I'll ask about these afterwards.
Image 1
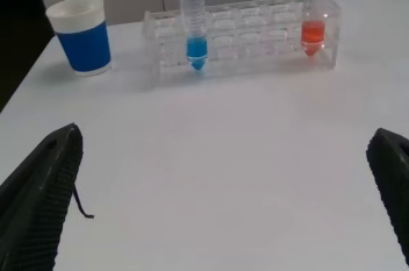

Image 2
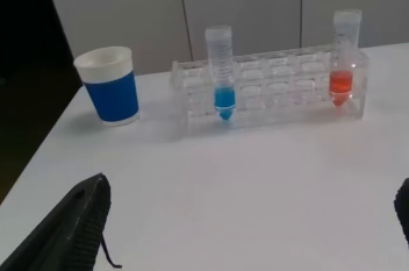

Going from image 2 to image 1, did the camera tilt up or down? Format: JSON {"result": "down"}
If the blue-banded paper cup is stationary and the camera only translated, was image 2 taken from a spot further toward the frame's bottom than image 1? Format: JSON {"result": "no"}
